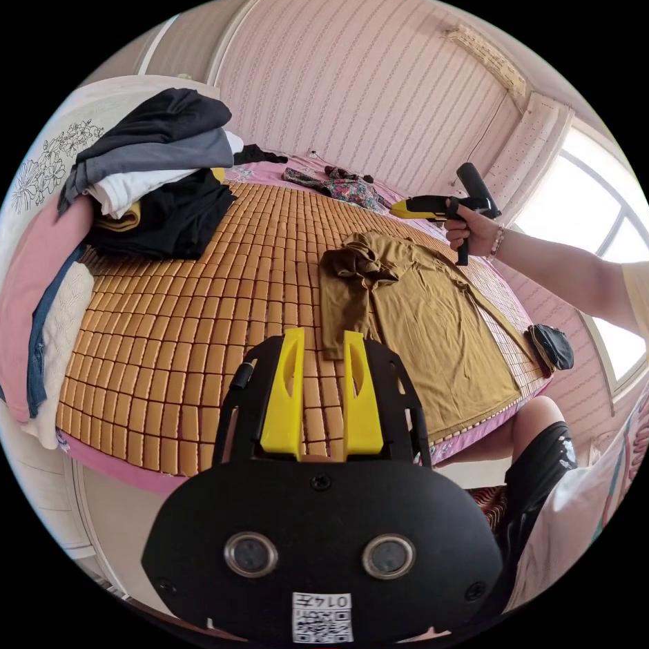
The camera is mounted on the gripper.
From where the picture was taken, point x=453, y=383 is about 0.289 m away.
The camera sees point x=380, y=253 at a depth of 0.481 m.
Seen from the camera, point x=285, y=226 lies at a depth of 0.416 m.
